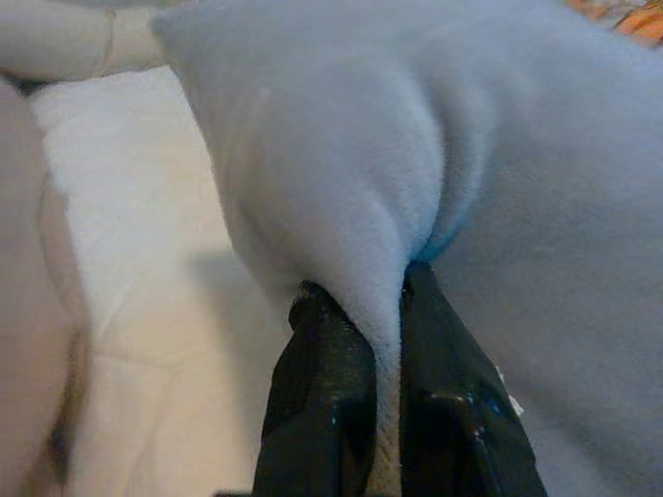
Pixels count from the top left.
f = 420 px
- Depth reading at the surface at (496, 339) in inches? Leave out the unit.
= 3.8
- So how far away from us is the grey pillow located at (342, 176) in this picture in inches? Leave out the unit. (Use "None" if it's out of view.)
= 3.1
